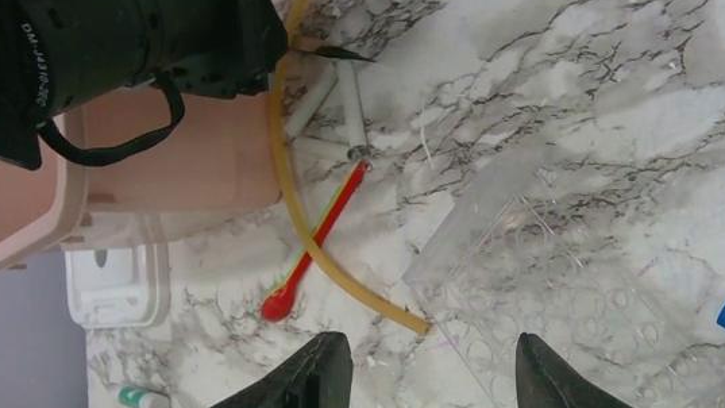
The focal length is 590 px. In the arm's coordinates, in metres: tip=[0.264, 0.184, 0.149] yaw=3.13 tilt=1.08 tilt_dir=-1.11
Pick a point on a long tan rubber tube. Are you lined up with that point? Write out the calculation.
Long tan rubber tube: pixel (417, 324)
Where the gripper would land if lowered vertically: (643, 320)
Offset right in the image ≈ -0.131 m
Offset up in the image ≈ -0.007 m
Image right, in the arm's axes = (cos(yaw), sin(yaw)) = (cos(3.13), sin(3.13)) = (-1.000, 0.012)
Image up, in the arm's axes = (-sin(yaw), cos(yaw)) = (-0.012, -1.000)
Move = offset right × image right + offset up × image up = -0.131 × (-1.000, 0.012) + (-0.007) × (-0.012, -1.000) = (0.131, 0.005) m
Target = tip + move = (0.264, 0.184) + (0.131, 0.005) = (0.395, 0.189) m
Distance to move = √(0.131² + 0.005²) = 0.131 m
Lined up (within 0.02 m)? 0.131 ≥ 0.02, so no
